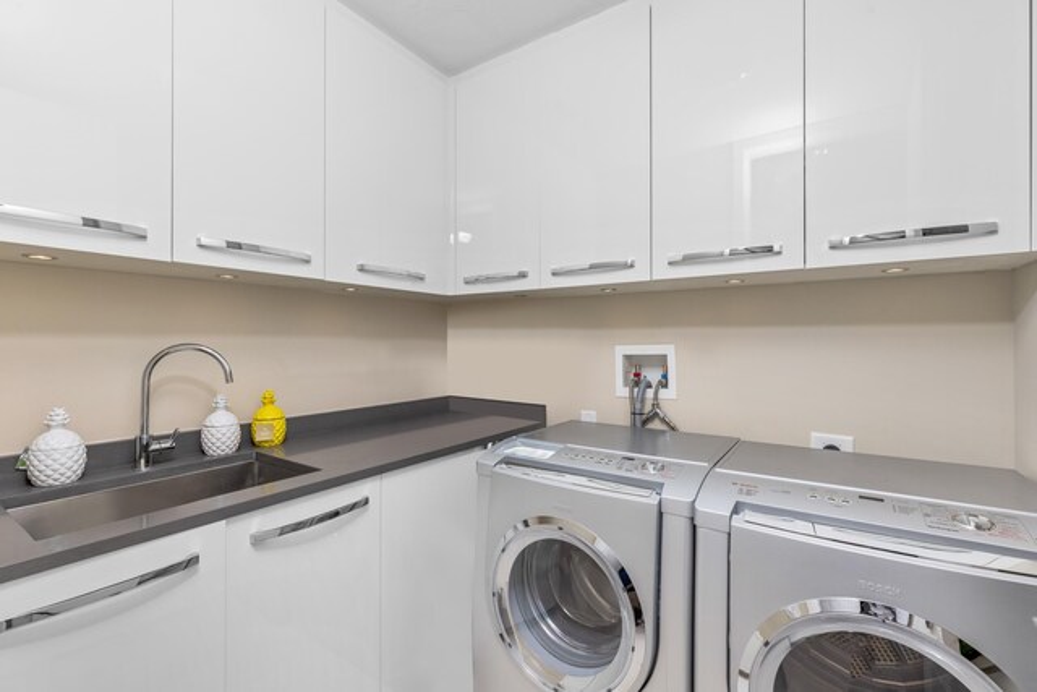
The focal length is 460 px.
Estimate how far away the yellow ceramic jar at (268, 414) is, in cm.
153.3
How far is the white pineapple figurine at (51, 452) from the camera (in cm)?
109.3
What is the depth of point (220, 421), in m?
1.412
